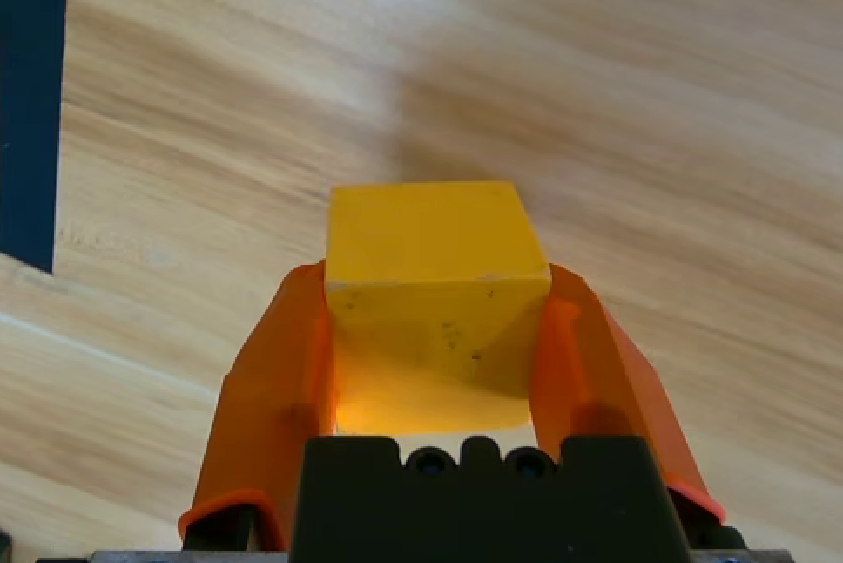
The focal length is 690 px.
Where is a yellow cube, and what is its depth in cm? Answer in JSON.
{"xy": [434, 279], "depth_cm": 12.3}
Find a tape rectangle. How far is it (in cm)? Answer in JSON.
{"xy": [20, 114], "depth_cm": 20.0}
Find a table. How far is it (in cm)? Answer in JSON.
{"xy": [681, 79], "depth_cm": 16.3}
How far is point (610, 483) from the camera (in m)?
0.076
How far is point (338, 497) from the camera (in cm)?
7.5
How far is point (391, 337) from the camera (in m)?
0.130
